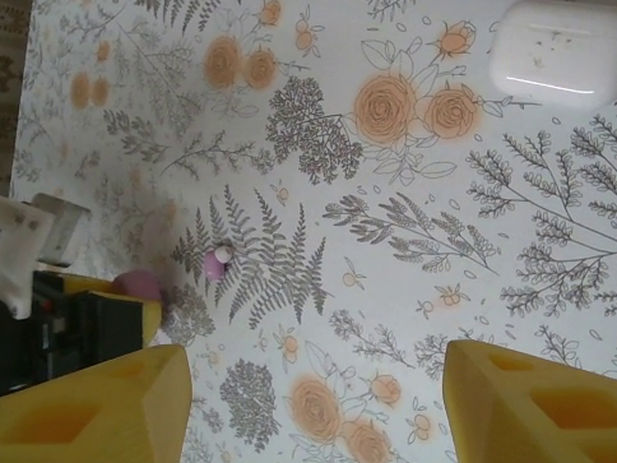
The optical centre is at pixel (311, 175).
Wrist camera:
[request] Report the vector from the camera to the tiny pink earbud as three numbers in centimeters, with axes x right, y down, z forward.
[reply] [-7.0, 6.5, 36.4]
